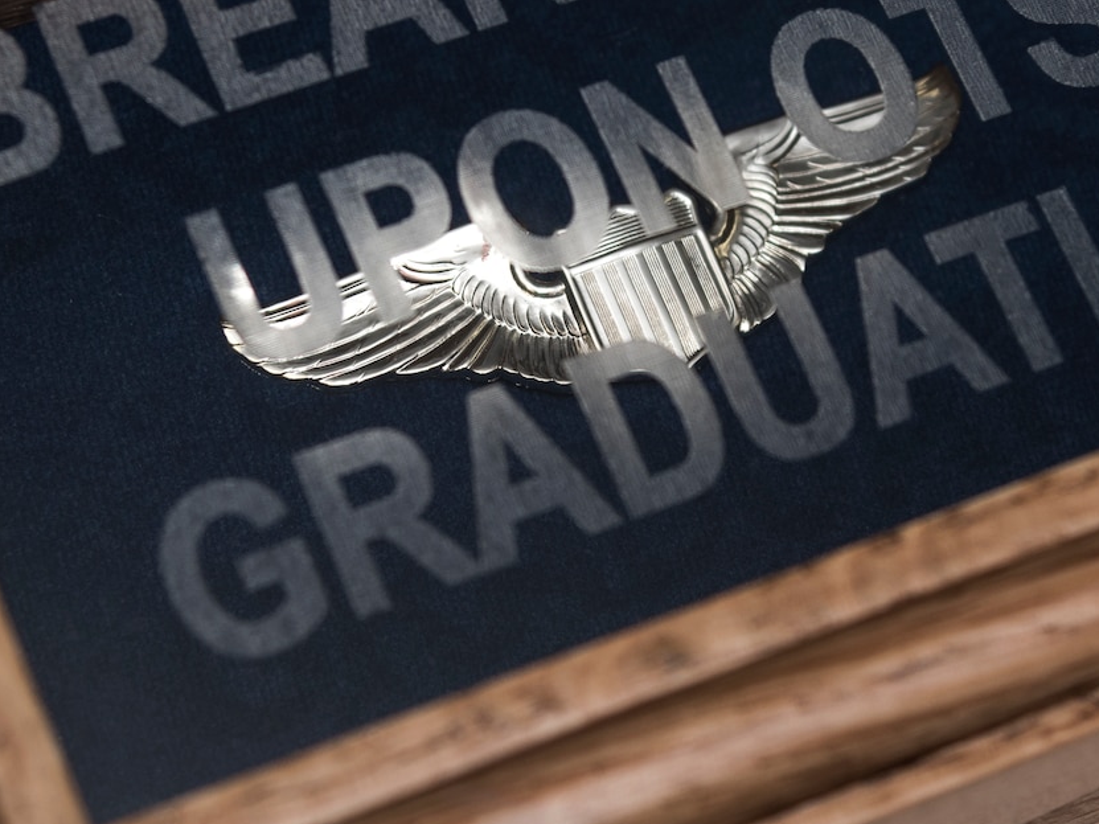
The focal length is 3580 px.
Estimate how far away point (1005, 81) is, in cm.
36.4
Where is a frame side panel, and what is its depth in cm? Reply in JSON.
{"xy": [886, 685], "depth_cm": 32.6}
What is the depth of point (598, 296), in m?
0.352
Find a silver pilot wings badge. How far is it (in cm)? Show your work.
Location: (619, 265)
Opposite edges: (270, 370), (952, 132)
Size in pixels = sqrt((952 - 270)^2 + (370 - 132)^2) = 722 px
Real size ≈ 7.1 cm
Distance from the camera = focal length * real size / size in pixels = 3580 * 7.1 / 722 = 35.2 cm
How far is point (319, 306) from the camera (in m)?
0.350
